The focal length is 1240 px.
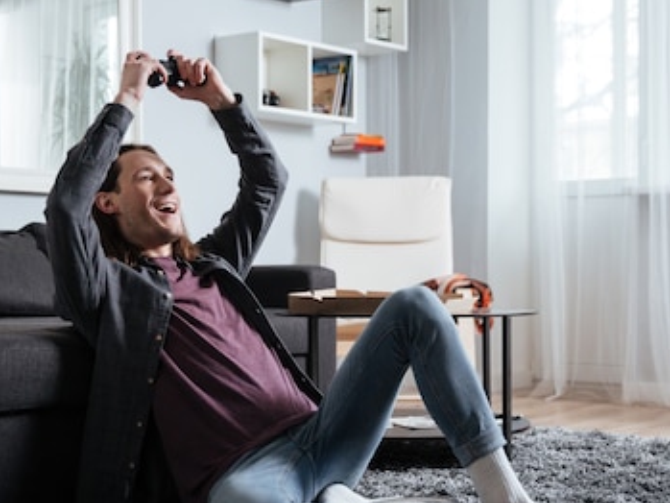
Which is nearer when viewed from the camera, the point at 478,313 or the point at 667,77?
the point at 478,313

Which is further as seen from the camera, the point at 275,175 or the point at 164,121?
the point at 164,121

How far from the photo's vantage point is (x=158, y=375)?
2.34m

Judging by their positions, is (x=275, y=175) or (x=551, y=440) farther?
(x=551, y=440)

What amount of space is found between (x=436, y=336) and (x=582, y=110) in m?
3.17

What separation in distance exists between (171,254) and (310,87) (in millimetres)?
2441

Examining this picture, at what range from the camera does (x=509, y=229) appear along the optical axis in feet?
17.5

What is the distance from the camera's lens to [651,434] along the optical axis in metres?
3.90

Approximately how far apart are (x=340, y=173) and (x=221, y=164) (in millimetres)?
728

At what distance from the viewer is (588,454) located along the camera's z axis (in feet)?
10.9

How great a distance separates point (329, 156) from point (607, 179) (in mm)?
1169

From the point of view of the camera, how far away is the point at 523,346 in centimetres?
532

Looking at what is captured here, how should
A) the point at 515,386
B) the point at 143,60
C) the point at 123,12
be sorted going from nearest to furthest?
the point at 143,60 < the point at 123,12 < the point at 515,386

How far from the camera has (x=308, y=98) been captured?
4887 millimetres

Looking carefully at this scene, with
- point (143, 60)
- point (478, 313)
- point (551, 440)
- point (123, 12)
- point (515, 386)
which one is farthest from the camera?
point (515, 386)

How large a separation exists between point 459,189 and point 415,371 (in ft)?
10.7

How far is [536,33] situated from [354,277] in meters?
1.33

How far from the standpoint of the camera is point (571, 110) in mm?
5117

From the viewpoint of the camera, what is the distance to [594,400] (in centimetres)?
493

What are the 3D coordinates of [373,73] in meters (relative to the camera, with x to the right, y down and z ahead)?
(0.17, -0.79, 5.53)

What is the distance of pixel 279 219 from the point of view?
502cm

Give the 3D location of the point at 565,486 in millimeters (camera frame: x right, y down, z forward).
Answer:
(525, 536, 2804)

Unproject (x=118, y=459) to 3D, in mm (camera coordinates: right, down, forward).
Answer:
(-415, 398, 2383)
